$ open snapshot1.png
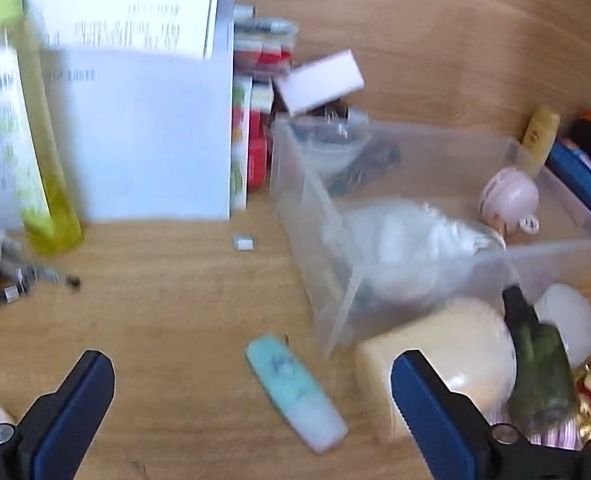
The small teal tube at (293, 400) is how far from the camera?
7.1 in
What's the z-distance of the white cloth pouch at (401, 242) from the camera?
9.1 in
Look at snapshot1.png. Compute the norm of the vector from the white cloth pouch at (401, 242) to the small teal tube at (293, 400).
4.5 in
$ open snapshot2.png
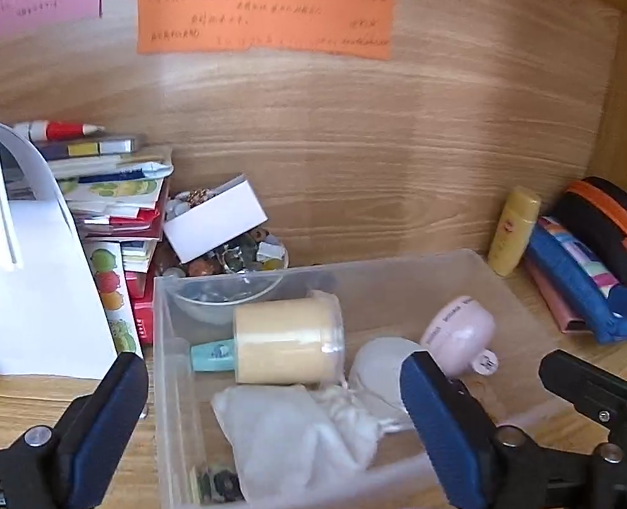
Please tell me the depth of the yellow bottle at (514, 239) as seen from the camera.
15.3 in
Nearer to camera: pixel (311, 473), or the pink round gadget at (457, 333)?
pixel (311, 473)
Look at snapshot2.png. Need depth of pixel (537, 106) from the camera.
14.1 in
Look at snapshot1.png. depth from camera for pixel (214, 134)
10.1 in
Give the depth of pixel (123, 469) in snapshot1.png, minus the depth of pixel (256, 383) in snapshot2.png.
-3.4 in
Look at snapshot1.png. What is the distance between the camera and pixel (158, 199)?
11.1 in
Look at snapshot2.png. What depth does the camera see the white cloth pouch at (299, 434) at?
7.2 in
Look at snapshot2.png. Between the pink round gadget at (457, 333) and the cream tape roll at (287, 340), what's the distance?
4.9 in
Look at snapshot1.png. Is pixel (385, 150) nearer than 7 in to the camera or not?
nope
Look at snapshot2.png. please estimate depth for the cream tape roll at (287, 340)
9.1 in
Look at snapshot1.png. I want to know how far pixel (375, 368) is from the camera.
6.4 in
